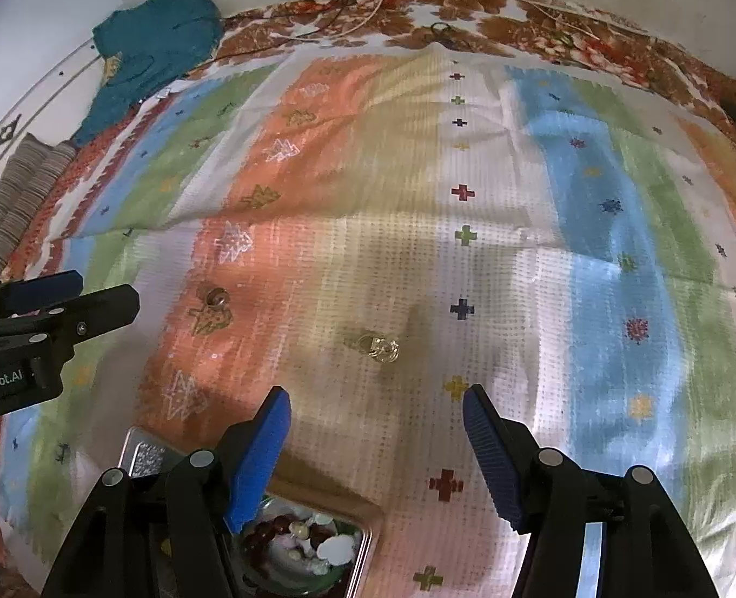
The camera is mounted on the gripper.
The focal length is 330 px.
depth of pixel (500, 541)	14 centimetres
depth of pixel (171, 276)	27 centimetres
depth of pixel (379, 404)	20 centimetres
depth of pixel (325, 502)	15 centimetres
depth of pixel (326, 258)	26 centimetres
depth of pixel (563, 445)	17 centimetres
